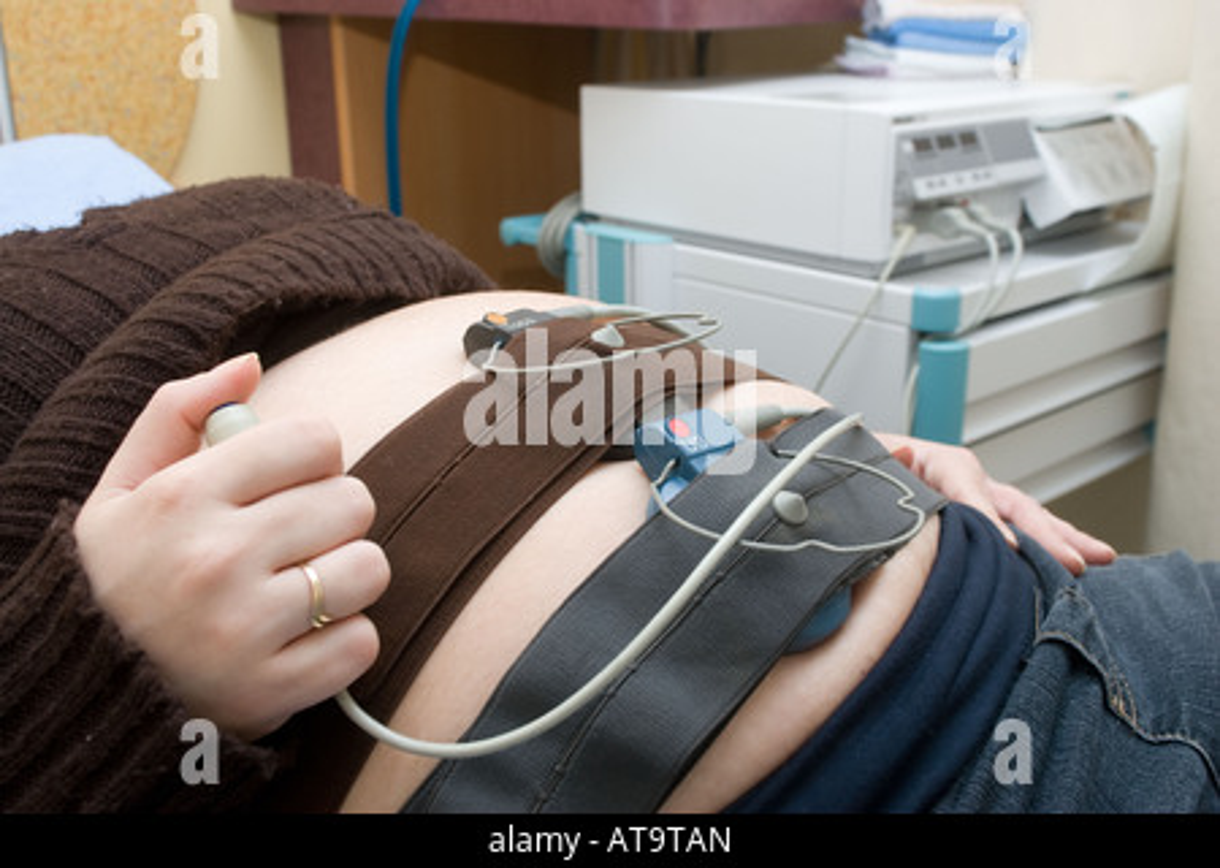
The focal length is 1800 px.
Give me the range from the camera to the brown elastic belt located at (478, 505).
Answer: 37 in
